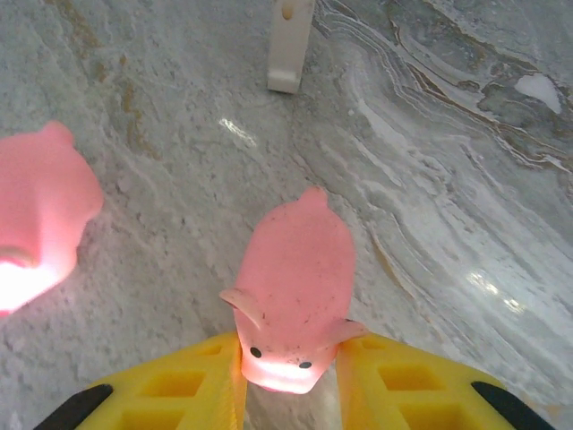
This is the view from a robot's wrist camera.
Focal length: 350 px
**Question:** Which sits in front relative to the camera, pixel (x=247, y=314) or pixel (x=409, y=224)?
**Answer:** Pixel (x=247, y=314).

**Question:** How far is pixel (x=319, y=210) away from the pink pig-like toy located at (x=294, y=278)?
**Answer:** 0.8 inches.

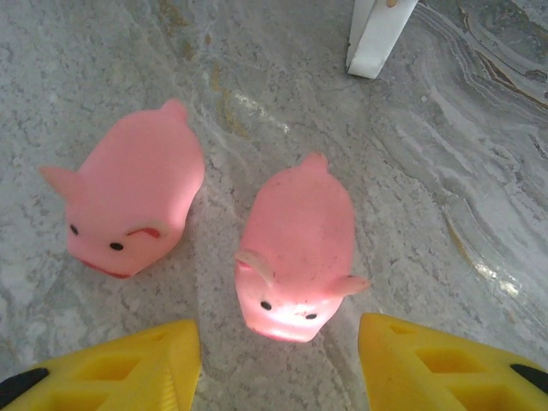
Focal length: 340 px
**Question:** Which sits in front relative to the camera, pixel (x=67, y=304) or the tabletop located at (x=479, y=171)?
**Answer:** Pixel (x=67, y=304).

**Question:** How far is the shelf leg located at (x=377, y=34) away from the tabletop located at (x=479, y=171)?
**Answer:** 2.5 inches.

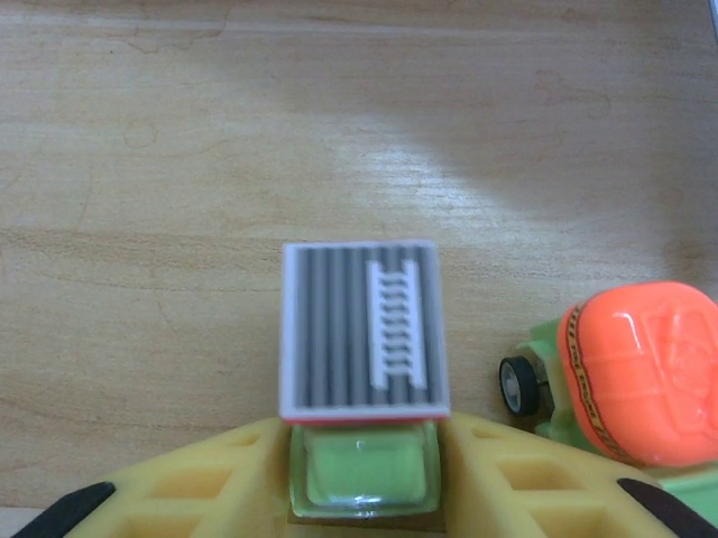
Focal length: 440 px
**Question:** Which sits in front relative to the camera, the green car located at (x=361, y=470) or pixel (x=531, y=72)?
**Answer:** The green car located at (x=361, y=470).

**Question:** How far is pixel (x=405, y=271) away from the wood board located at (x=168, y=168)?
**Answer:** 3.2 inches.

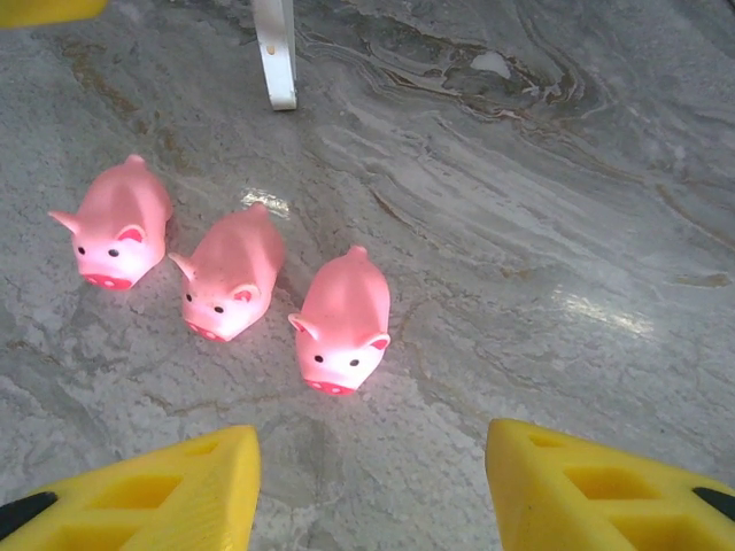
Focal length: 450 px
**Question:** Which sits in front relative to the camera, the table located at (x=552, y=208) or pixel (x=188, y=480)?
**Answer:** Pixel (x=188, y=480).

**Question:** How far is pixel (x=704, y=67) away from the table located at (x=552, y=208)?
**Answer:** 5.7 inches.

